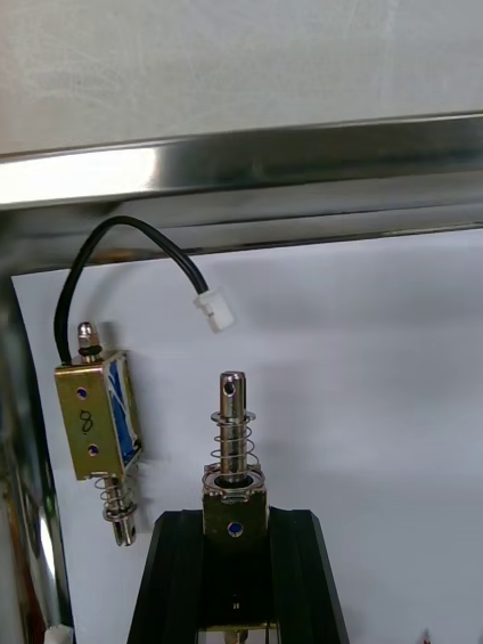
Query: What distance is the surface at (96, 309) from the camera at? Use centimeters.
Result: around 12.2 centimeters
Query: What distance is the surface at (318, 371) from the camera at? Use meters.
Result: around 0.126 meters
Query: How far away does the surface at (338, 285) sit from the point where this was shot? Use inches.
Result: around 4.8 inches
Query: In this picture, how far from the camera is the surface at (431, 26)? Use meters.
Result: around 0.115 meters
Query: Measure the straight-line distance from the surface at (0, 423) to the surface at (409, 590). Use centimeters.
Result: around 12.9 centimeters
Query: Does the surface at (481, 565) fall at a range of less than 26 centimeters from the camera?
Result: yes
